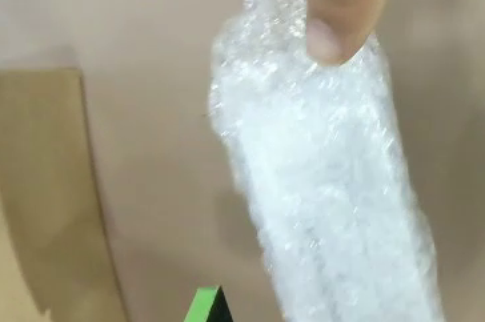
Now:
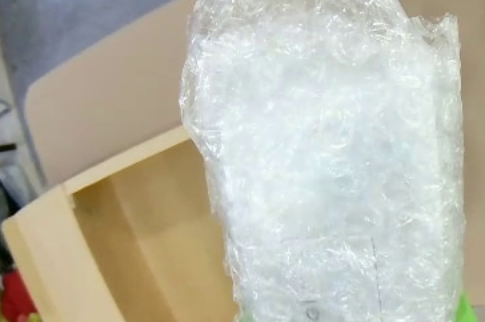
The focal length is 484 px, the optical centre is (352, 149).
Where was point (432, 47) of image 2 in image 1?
moved
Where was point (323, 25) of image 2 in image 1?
moved
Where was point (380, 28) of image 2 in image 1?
moved
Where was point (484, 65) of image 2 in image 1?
out of view
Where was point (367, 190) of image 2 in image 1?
moved
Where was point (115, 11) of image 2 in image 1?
out of view
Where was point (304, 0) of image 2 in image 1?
moved
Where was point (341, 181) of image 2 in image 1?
moved
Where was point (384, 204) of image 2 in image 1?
moved
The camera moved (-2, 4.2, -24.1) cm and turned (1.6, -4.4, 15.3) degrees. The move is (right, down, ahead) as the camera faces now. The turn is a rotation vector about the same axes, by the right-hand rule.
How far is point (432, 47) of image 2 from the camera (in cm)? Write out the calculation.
Same point in image 1: it moved, so can't triangulate
Depth by eye ~ 8.8 cm
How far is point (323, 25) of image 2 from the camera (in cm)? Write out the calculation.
Same point in image 1: it moved, so can't triangulate
Depth by eye ~ 8.7 cm
